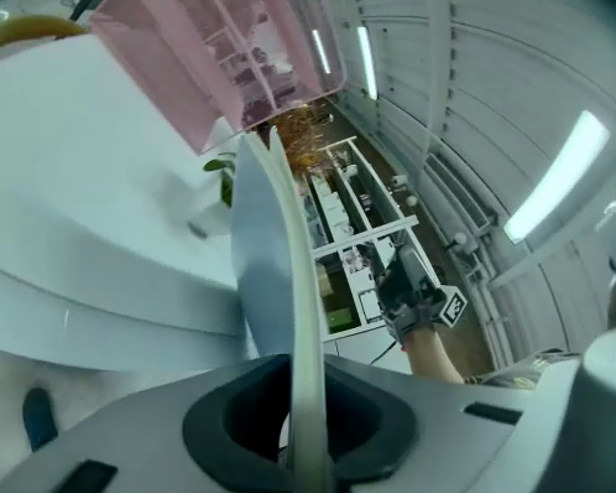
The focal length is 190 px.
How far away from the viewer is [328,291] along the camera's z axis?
81.42 inches

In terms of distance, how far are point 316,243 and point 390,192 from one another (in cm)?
119.0

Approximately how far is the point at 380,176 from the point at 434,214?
4.233 feet

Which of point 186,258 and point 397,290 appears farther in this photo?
point 397,290

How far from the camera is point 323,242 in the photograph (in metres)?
2.279

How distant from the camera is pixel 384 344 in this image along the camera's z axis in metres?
1.619

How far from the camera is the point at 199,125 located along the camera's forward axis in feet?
0.900

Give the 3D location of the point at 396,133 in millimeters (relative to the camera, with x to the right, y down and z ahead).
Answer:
(1727, -2226, 3260)

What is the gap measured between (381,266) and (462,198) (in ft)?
4.416

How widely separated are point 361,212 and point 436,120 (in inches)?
61.41

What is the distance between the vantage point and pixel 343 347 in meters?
1.701

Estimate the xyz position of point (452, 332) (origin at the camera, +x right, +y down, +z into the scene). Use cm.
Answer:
(185.4, 103.8, 191.7)

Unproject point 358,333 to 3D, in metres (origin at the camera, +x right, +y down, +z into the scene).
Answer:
(0.513, 0.863, 1.722)

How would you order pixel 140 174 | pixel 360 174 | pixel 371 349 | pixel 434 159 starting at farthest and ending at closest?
pixel 360 174 > pixel 434 159 > pixel 371 349 > pixel 140 174

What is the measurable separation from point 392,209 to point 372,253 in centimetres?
61.7

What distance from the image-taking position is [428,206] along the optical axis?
104.68 inches

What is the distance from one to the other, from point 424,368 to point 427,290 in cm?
15.9

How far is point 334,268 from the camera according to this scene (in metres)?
2.685

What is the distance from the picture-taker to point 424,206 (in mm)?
2707

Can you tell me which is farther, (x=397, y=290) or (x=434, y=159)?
(x=434, y=159)

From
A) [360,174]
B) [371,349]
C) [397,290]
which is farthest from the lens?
[360,174]

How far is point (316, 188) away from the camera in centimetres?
273.6

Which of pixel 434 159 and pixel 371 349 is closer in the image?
pixel 371 349
